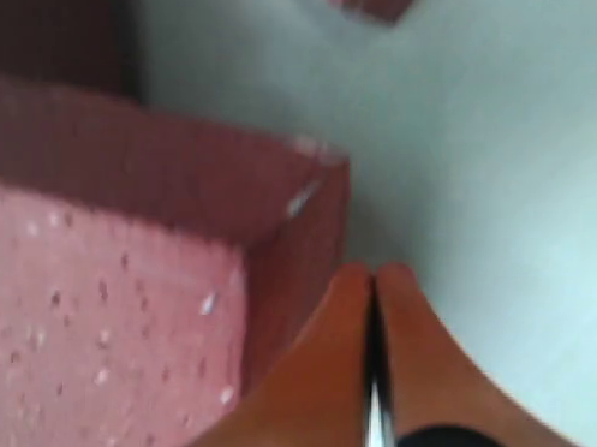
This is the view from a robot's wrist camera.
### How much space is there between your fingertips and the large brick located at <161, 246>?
It's 4.3 centimeters.

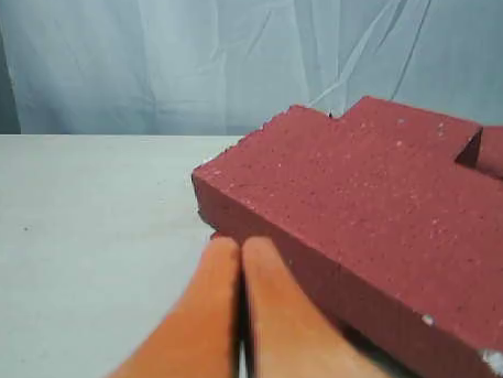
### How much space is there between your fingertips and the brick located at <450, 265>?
It's 21.9 centimeters.

